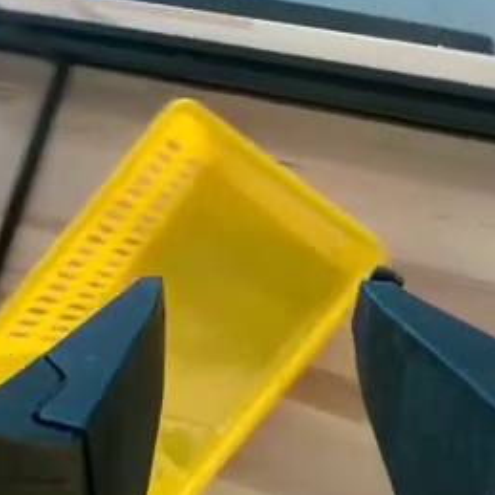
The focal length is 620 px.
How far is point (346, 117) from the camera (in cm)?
31.3
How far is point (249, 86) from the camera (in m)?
0.323
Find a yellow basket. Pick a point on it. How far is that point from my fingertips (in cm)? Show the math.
Where the fingertips would meet: at (266, 298), depth ≈ 10.9 cm
Yellow basket: at (203, 218), depth ≈ 31.5 cm
Ahead = object depth - fingertip depth = 31.5 - 10.9 = 20.6 cm
Right of the fingertips ≈ -1.2 cm
Down from the fingertips ≈ -0.5 cm
Distance = sqrt(ahead^2 + right^2 + down^2) = sqrt(20.6^2 + (-1.2)^2 + (-0.5)^2) = 20.6 cm
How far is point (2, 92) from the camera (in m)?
0.370
